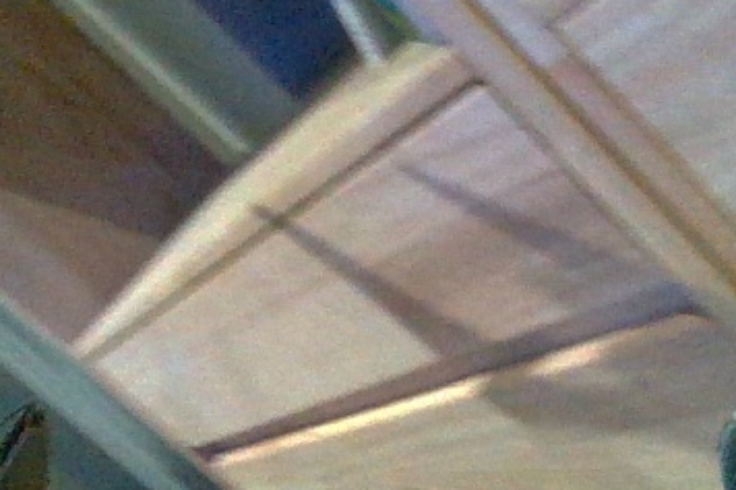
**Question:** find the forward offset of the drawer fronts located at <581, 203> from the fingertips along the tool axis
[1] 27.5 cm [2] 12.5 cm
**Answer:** 1

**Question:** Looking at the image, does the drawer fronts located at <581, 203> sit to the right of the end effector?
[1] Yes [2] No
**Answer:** 1

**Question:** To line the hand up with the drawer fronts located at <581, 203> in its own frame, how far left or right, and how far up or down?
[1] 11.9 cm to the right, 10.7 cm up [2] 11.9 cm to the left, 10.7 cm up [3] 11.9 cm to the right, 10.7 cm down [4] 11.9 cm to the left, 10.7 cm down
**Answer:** 3

